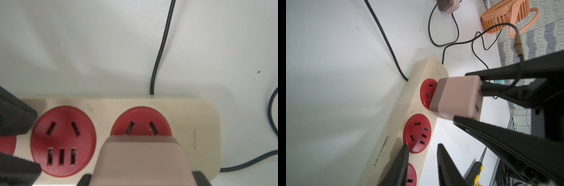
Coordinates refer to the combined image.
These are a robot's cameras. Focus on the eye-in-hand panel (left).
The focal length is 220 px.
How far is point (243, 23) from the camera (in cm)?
17.5
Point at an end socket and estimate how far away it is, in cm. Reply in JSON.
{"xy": [140, 121], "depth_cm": 13.0}
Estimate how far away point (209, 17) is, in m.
0.17
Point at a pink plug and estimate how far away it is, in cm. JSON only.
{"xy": [138, 174], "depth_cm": 7.8}
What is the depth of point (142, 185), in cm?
7.5
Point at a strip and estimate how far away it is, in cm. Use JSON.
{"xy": [200, 134], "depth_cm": 13.5}
